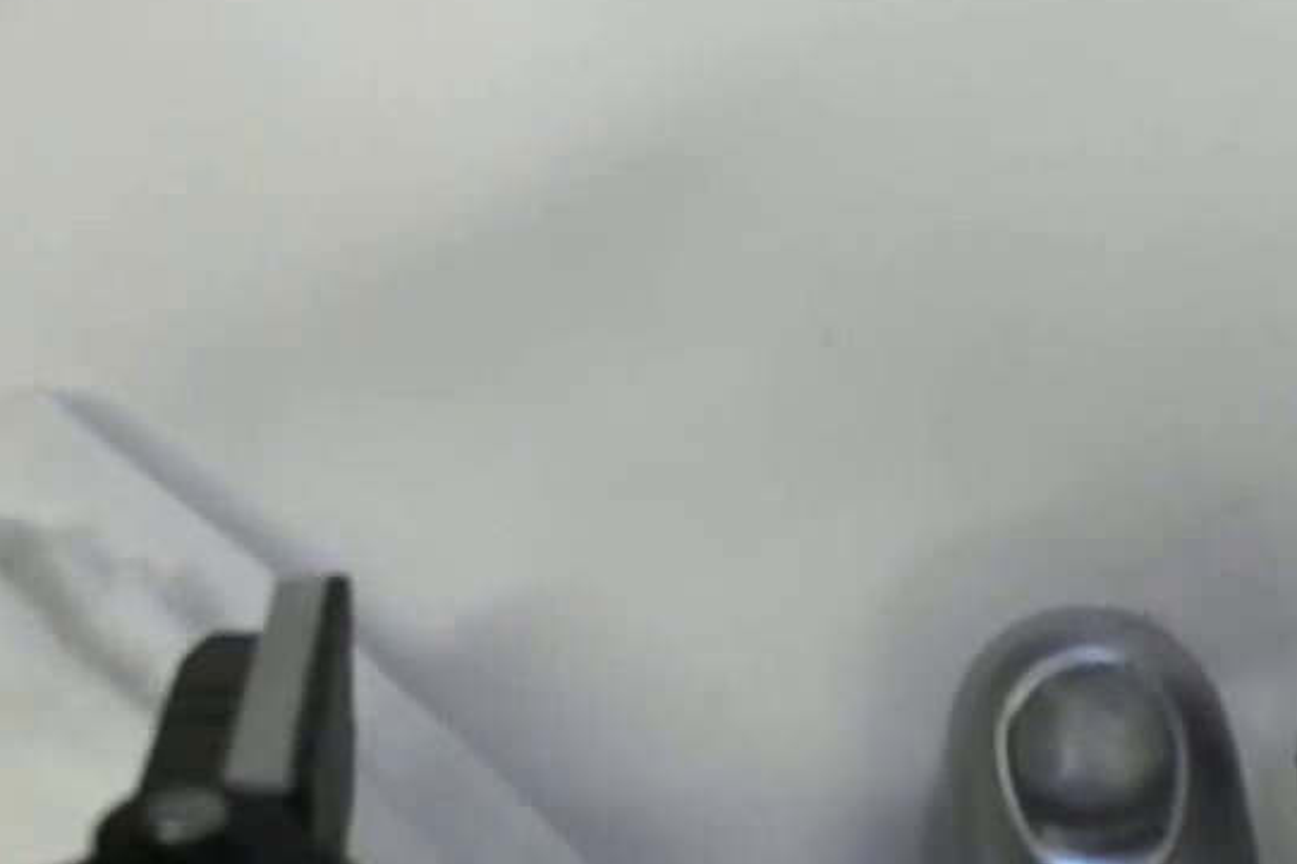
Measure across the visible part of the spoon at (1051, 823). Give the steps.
Actual size ≈ 2.9 cm
Edge pixels: (928, 834), (1247, 807)
Size in the image = √((1247 - 928)² + (834 - 807)²) = 320 px
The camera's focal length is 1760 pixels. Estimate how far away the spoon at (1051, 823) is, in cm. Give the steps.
Depth = focal length · actual size / size in the image = 1760 · 2.9 / 320 = 15.9 cm
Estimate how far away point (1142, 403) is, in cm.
17.9
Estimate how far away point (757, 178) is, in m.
0.186
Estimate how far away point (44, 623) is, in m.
0.214
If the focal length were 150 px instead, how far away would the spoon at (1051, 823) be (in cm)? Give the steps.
Depth = focal length · actual size / size in the image = 150 · 2.9 / 320 = 1.4 cm
